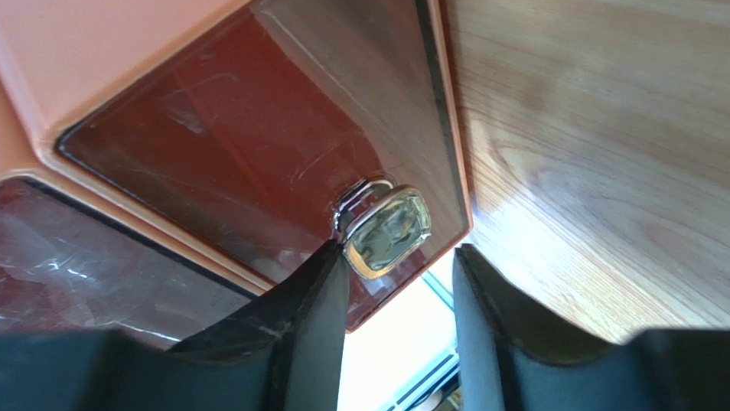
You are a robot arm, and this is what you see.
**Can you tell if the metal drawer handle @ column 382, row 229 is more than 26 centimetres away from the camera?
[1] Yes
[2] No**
2

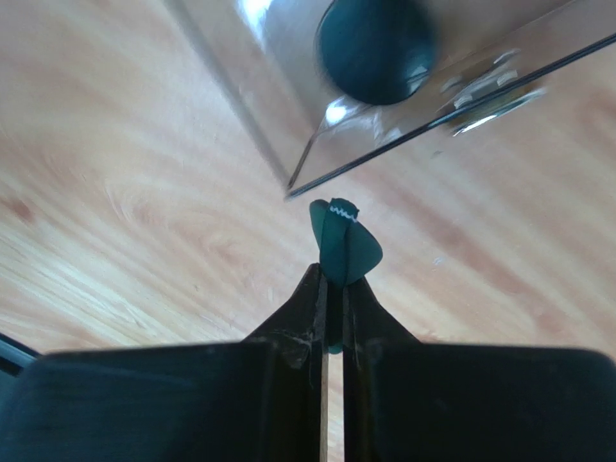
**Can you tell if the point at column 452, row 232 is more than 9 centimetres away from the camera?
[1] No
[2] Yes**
2

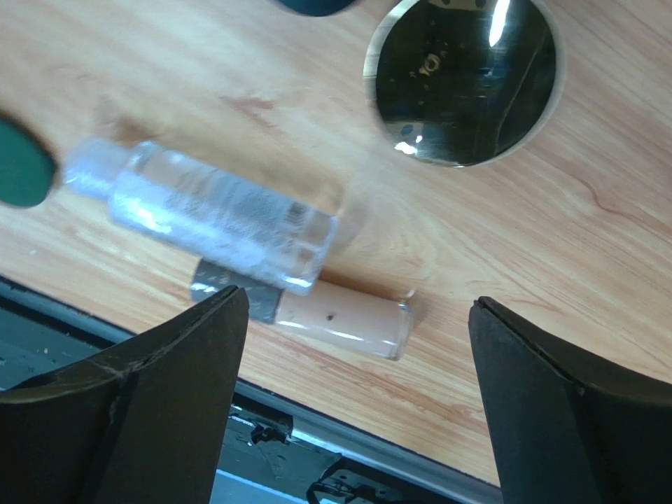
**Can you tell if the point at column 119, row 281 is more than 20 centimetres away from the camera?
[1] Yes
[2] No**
1

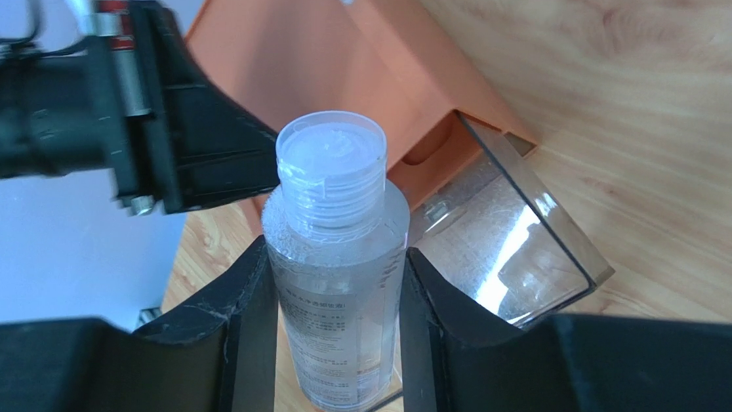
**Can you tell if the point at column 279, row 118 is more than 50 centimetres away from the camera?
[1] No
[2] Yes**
1

